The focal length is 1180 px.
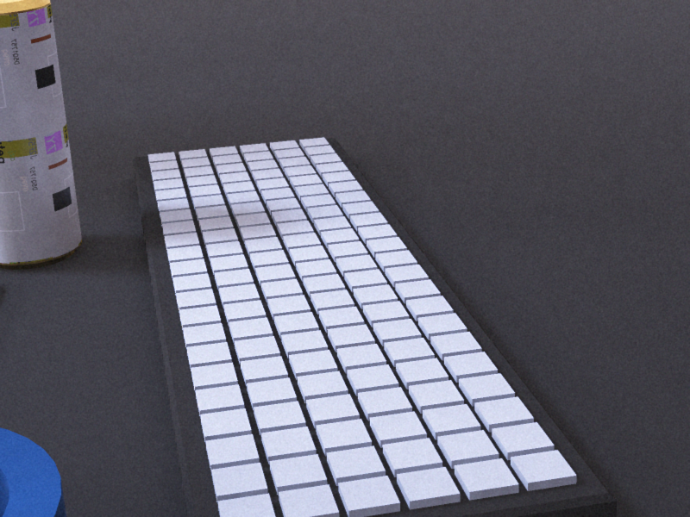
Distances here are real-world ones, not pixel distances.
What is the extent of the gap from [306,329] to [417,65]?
1.876 feet

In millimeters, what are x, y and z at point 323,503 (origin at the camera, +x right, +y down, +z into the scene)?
(-6, 75, 361)

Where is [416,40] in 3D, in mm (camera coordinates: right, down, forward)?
(67, -206, 1115)

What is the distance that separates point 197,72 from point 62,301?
19.55 inches

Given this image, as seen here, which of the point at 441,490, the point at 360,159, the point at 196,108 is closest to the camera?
the point at 441,490

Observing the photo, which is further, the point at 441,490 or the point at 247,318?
the point at 247,318

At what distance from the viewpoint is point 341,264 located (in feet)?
1.788

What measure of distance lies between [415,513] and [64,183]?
31.3 centimetres

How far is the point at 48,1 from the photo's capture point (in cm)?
57.9

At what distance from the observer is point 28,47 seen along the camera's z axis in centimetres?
56.5

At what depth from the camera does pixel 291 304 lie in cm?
50.4

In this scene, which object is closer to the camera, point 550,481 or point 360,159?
point 550,481

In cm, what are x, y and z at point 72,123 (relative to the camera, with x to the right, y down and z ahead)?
(-20.2, -10.0, 87.7)

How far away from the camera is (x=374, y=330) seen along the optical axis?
48.1cm

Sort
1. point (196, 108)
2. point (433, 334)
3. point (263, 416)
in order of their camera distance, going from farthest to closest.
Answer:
point (196, 108) → point (433, 334) → point (263, 416)

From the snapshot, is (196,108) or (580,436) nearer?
(580,436)

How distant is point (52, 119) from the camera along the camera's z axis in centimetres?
58.5

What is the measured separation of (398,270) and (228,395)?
132 millimetres

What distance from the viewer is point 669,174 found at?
70.4 cm

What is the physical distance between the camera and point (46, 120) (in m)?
0.581

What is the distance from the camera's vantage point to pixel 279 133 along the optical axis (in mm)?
828

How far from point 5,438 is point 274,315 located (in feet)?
0.556
